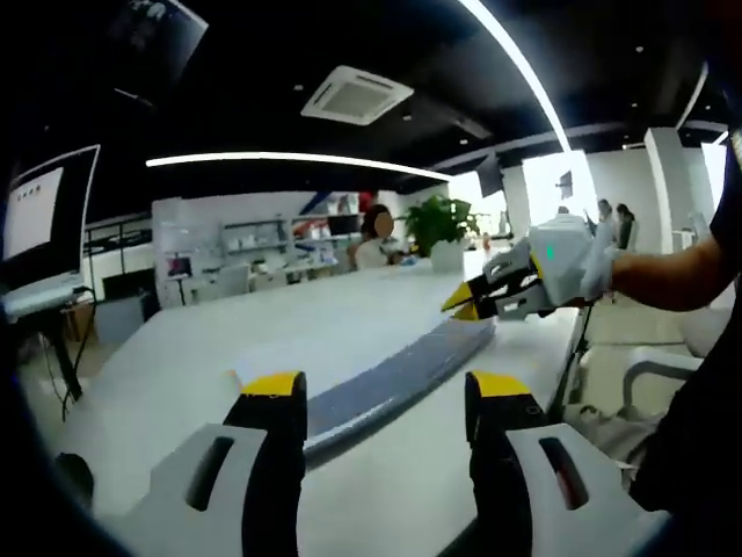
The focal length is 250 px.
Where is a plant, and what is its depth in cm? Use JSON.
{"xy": [444, 219], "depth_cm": 92.1}
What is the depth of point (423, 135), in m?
4.03
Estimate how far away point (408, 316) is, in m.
0.45
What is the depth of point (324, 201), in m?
5.74
